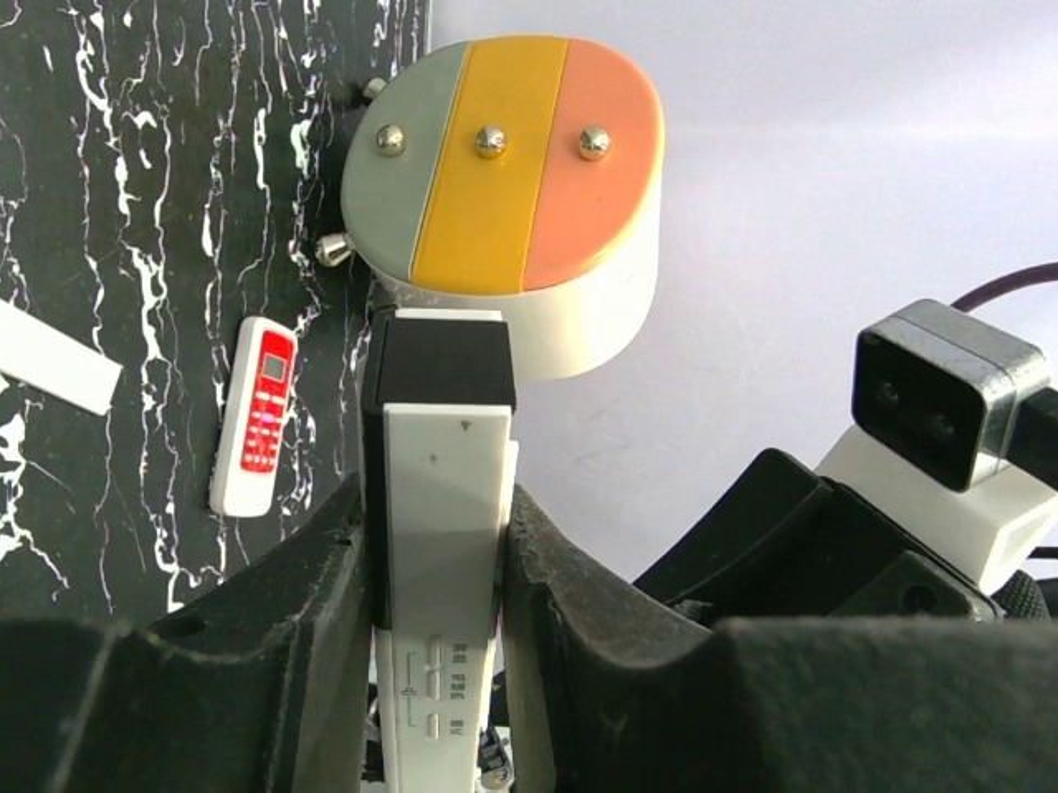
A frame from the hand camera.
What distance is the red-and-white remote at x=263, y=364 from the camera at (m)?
Somewhere near 0.483 meters.
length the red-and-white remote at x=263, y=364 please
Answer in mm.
I make the red-and-white remote at x=263, y=364 about 133 millimeters.
